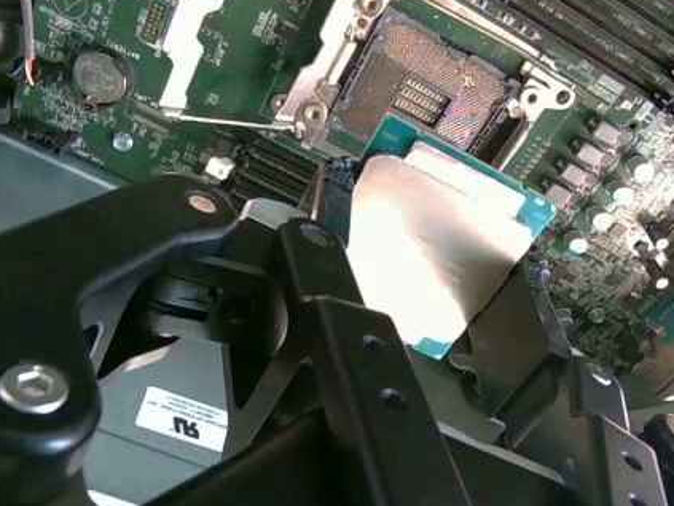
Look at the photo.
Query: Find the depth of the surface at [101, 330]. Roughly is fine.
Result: The camera is 9 cm from the surface at [101, 330].
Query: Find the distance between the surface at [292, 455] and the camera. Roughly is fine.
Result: The camera is 7 cm from the surface at [292, 455].
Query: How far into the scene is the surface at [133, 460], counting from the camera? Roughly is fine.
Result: Depth: 18 cm.
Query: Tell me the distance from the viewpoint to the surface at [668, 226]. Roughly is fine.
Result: The surface at [668, 226] sits about 27 cm away.
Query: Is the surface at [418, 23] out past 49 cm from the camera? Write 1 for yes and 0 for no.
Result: 0
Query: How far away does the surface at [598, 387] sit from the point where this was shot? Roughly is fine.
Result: It's about 11 cm away.
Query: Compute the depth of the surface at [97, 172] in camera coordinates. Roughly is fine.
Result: The surface at [97, 172] sits about 27 cm away.
